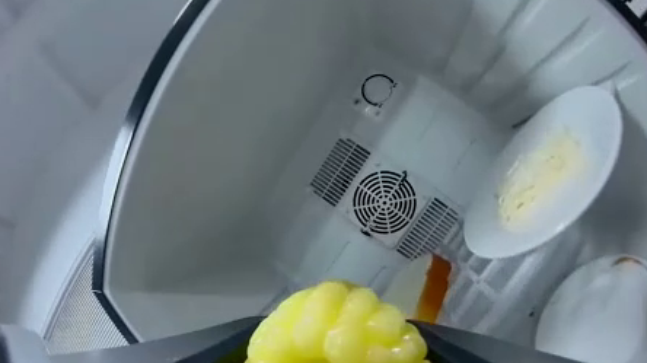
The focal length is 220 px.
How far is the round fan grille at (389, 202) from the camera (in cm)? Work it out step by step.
Actual span ≈ 7.8 cm
Opposite edges: (353, 202), (416, 202)
Apparent span = 416 − 353 = 63 px
Distance = focal length × actual span ÷ apparent span = 220 × 7.8 ÷ 63 = 27.2 cm
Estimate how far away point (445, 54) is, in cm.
18.1
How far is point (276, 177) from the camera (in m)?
0.264
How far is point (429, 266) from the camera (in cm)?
18.6
